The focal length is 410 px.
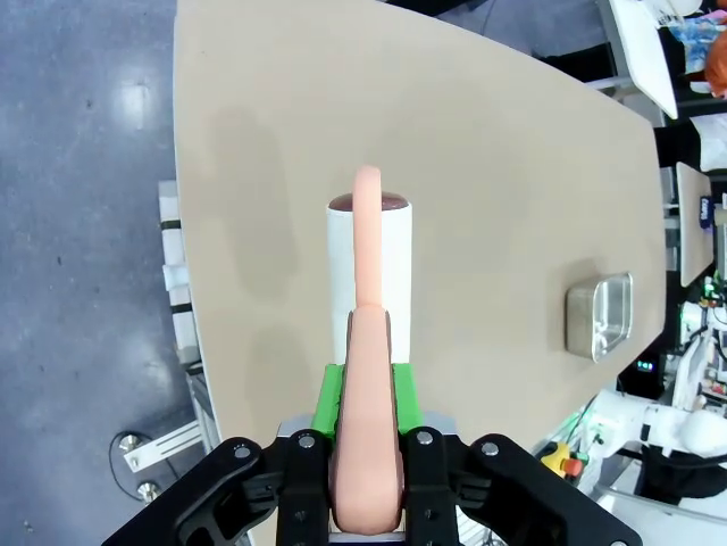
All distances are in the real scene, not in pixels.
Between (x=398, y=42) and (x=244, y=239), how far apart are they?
0.266 meters

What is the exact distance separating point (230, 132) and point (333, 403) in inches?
9.92

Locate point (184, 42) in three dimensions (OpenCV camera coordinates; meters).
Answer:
(-0.142, -0.189, 0.271)

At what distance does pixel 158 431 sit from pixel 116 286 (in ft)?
1.402

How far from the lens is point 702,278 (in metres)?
2.025

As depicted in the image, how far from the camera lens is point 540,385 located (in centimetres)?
56.1

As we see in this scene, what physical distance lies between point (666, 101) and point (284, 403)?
5.244 feet

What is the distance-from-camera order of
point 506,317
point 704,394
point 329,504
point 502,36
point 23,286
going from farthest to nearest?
point 704,394
point 502,36
point 23,286
point 506,317
point 329,504

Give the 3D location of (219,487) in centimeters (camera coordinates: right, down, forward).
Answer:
(-3.5, 5.0, 8.7)

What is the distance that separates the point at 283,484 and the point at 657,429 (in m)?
1.136

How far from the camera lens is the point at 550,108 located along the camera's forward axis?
0.559 meters

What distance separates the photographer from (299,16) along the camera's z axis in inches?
12.77

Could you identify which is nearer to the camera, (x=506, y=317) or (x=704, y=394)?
(x=506, y=317)

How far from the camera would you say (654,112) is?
3.572 meters

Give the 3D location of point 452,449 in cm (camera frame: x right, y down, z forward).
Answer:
(2.5, 4.7, 10.7)

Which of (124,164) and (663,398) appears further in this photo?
(663,398)

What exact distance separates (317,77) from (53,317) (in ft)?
3.154

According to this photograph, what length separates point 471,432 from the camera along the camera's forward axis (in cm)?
47.6

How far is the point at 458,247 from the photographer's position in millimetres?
445

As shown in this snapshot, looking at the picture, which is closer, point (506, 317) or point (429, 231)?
point (429, 231)

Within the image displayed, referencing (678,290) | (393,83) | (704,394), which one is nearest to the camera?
(393,83)

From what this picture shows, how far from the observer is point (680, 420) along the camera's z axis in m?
0.798

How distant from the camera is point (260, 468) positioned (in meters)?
0.099
